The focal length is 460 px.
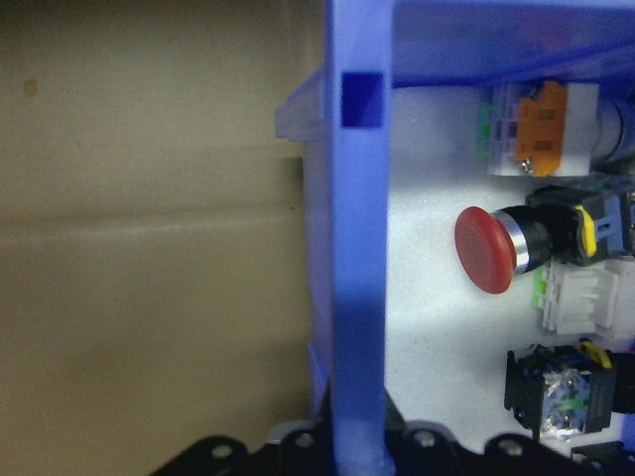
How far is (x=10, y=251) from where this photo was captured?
0.820ft

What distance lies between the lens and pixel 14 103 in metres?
0.24

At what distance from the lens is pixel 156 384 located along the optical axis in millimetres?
272

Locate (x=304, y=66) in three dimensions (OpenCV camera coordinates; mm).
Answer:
(-10, -95, 256)

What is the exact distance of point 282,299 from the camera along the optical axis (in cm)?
27.4

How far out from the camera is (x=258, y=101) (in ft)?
0.84

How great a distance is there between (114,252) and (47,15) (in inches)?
5.03

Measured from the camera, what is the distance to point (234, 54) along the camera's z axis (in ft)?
0.82

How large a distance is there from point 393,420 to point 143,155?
0.646 ft

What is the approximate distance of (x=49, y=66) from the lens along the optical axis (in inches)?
9.40

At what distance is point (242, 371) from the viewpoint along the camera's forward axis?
27.8 centimetres

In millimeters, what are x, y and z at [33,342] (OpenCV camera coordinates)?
(-163, 60, 259)

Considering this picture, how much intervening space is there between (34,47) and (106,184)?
78 mm

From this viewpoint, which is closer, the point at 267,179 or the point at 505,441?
the point at 505,441

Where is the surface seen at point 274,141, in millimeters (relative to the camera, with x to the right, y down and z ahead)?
(-27, -54, 259)

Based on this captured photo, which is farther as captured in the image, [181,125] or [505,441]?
[181,125]

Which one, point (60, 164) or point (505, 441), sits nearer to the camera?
point (505, 441)

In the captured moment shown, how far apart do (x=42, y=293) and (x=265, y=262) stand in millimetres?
125

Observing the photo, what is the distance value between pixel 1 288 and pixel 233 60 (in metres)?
0.18

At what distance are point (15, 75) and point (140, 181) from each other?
0.08m

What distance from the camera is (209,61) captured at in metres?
0.25
